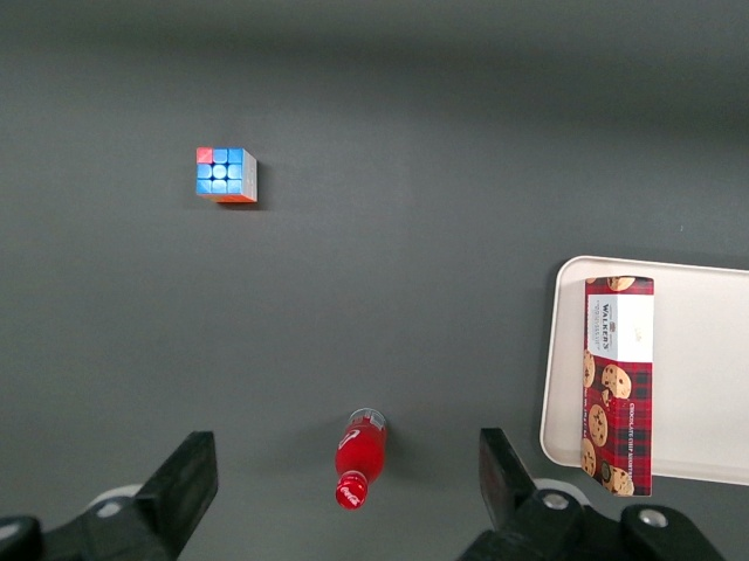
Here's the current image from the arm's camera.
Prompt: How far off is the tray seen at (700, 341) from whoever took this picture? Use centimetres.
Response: About 56.9cm.

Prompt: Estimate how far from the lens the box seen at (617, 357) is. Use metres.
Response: 0.495m, roughly.

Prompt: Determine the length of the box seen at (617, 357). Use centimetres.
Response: Around 23.7cm long.

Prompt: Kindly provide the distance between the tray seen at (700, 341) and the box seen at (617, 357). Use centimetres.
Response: Roughly 16.3cm.

